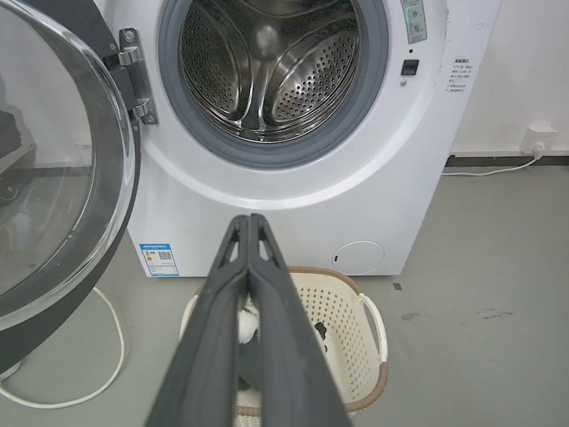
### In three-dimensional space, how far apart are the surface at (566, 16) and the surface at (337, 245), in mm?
It's about 1004 millimetres.

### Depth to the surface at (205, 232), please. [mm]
Somewhere near 589 millimetres.

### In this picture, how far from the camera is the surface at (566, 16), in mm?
Around 856 millimetres.

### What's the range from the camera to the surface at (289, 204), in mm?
Its depth is about 562 millimetres.

